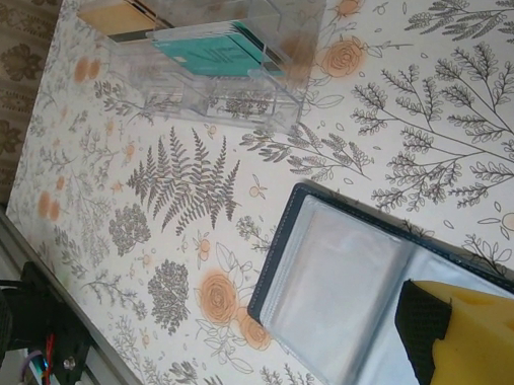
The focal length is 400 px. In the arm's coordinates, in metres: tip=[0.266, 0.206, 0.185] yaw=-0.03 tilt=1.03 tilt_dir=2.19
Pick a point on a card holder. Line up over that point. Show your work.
Card holder: at (337, 267)
Spot straight below the gripper: (434, 285)
Error right in the image ≈ -0.047 m
Error up in the image ≈ 0.011 m
Image right, in the arm's axes = (cos(yaw), sin(yaw)) = (cos(-0.03), sin(-0.03)) = (1.000, -0.030)
Image up, in the arm's axes = (-sin(yaw), cos(yaw)) = (0.030, 1.000)
Move = error right × image right + error up × image up = -0.047 × (1.000, -0.030) + 0.011 × (0.030, 1.000) = (-0.047, 0.012) m
Target = tip + move = (0.266, 0.206) + (-0.047, 0.012) = (0.219, 0.218) m
Length of the move = √((-0.047)² + 0.012²) = 0.049 m
Lined up before the move (within 0.02 m)? 0.049 ≥ 0.02, so no
